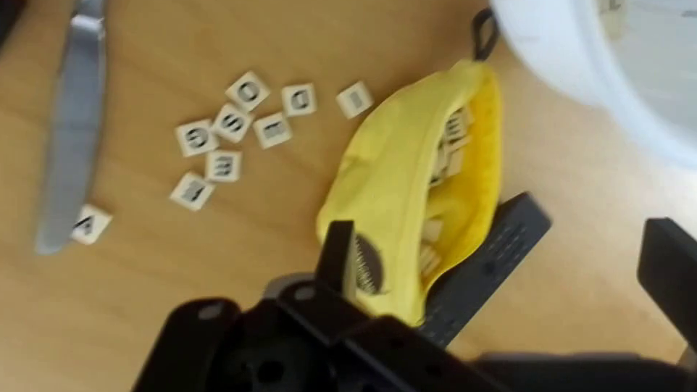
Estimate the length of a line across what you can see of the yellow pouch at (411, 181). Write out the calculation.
Real size ≈ 11.7 cm
Endpoints: (344, 152), (493, 216)
Size in pixels = sqrt((493 - 344)^2 + (216 - 152)^2) = 162 px
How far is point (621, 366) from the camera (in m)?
0.094
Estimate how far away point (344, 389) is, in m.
0.096
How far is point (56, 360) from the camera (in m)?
0.311
